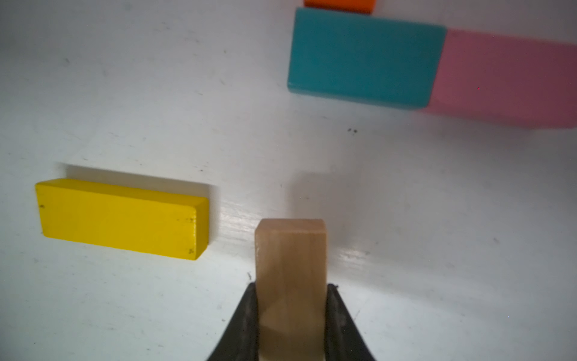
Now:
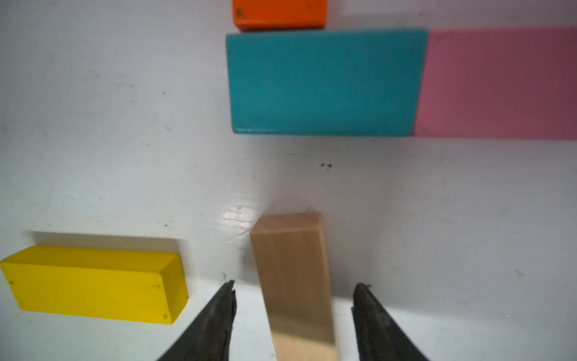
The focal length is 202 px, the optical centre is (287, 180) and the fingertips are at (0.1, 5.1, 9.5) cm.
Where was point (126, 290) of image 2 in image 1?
[158, 223]
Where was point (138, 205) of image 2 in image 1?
[180, 148]
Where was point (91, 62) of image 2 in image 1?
[164, 16]
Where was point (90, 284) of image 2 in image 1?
[123, 215]
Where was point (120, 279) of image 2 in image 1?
[155, 211]
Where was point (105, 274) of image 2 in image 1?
[141, 205]
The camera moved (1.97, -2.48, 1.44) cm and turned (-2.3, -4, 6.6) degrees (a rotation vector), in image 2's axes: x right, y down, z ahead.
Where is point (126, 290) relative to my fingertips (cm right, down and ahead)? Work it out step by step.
Match in image 1: (158, 223)
Lens distortion: small
Without the rotation = (158, 223) rotated by (2.3, 4, -6.6) degrees = (183, 226)
Shift in y = 226 − 290 = -64 px
Pixels from centre = 226 − 180 = 46 px
Depth = (focal length × move down − pixels from centre × move ahead) ÷ shift = (202 × (-2.48) − 46 × 1.44) ÷ (-64) = (-500.96 − 66.24) ÷ (-64) = -567.2 ÷ (-64) = 8.9 cm
Right of the camera ≈ -7.1 cm
Down from the camera ≈ 4.5 cm
From the fingertips = (right, down, depth) − fingertips = (-7.1, 4.5, 8.9) − (0.1, 5.1, 9.5) = (-7.2, -0.6, -0.6) cm
Would the fingertips close on that exact spot? no
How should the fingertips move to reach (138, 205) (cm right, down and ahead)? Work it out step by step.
Match in image 1: (180, 148)
Lens distortion: small
Without the rotation = (180, 148) rotated by (2.3, 4, -6.6) degrees = (194, 152)
Shift in x = 194 − 138 = 56 px
Pixels from centre = 194 − 287 = -93 px
Depth = (focal length × move right − pixels from centre × move ahead) ÷ shift = (202 × 1.97 − (-93) × 1.44) ÷ 56 = (397.94 − (-133.92)) ÷ 56 = 531.86 ÷ 56 = 9.5 cm
Right of the camera = (x − centre x) × depth ÷ focal length = (138 − 287) × 9.5 ÷ 202 = -7.0 cm
Down from the camera = (y − centre y) × depth ÷ focal length = (205 − 180) × 9.5 ÷ 202 = 1.2 cm
From the fingertips = (right, down, depth) − fingertips = (-7.0, 1.2, 9.5) − (0.1, 5.1, 9.5) = (-7.1, -3.9, 0.0) cm
Would the fingertips close on that exact spot? no
